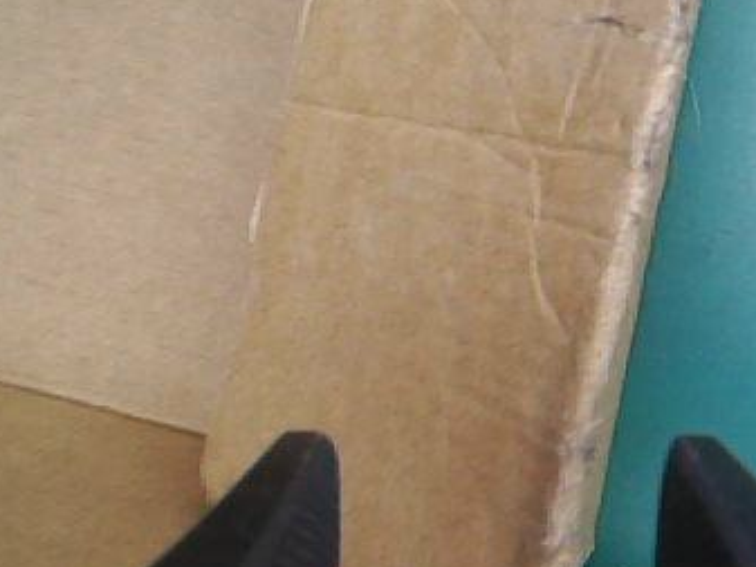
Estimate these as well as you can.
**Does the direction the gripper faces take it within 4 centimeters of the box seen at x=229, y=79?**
No

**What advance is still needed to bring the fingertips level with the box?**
20.1 centimeters

